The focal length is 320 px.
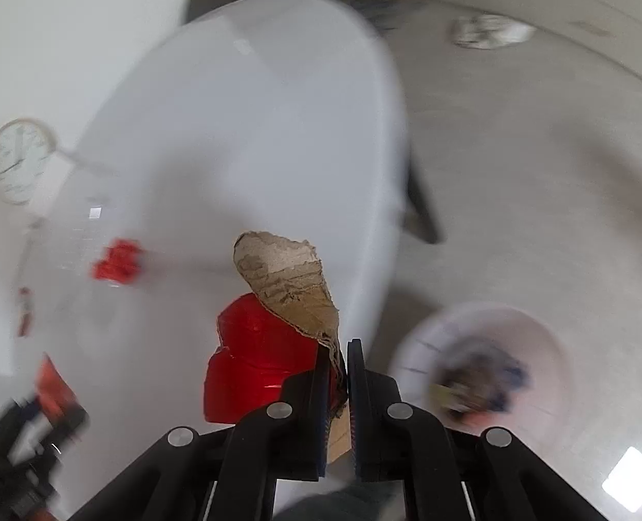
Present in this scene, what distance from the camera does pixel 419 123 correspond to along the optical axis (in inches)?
44.42

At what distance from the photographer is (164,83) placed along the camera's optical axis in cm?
52.7

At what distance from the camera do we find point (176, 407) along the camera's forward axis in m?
0.26

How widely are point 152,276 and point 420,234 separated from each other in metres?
0.85

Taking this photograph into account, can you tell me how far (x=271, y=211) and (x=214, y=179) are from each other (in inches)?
3.97

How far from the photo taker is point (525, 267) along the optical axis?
2.691ft

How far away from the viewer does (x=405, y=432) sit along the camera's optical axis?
0.06 meters

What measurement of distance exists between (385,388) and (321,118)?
27.5 centimetres

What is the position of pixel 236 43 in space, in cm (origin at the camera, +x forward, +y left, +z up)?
(45.0, 15.4, 38.3)

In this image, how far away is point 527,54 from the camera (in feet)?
3.32

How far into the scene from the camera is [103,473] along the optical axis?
28.2cm

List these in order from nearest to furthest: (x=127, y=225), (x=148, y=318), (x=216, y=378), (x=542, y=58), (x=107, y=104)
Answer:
(x=216, y=378)
(x=148, y=318)
(x=127, y=225)
(x=107, y=104)
(x=542, y=58)

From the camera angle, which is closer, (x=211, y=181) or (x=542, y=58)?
(x=211, y=181)

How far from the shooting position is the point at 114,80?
2.283 feet

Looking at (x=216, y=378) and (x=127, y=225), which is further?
(x=127, y=225)

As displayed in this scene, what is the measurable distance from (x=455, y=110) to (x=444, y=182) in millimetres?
354

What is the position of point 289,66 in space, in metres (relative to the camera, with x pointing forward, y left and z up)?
(0.350, 0.043, 0.247)

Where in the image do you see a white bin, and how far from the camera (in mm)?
[482,368], 520 mm
